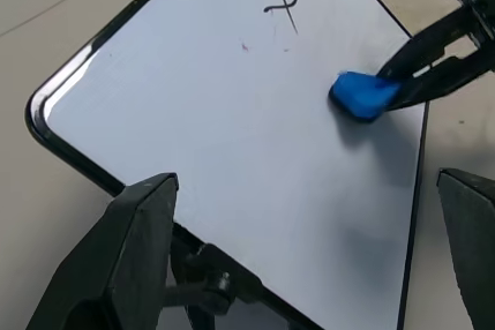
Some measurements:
Wiping the photo from its right edge toward its left edge, which gets reached sooner, the black scribble or the blue eraser?
(1) the black scribble
(2) the blue eraser
(2) the blue eraser
Which side of the photo is the blue eraser not on, left or right?
(1) left
(2) right
(1) left
If a waterline drawn on the image rose steadily from its bottom edge, which of the black scribble or the blue eraser would it reach first?
(1) the blue eraser
(2) the black scribble
(1) the blue eraser
If a banner gradually covered the image from the bottom up, which of the blue eraser or the black scribble would be hidden first?
(1) the blue eraser
(2) the black scribble
(1) the blue eraser
